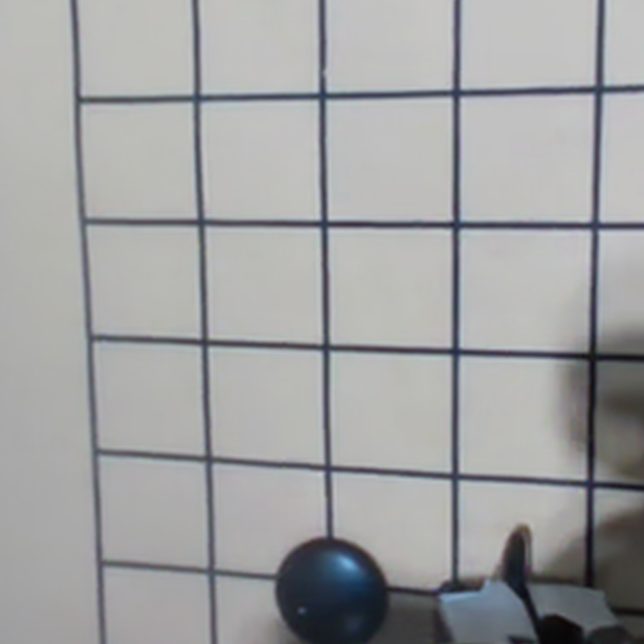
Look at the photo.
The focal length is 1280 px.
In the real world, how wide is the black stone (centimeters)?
2.2 cm.
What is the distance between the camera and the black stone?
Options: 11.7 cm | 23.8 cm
23.8 cm
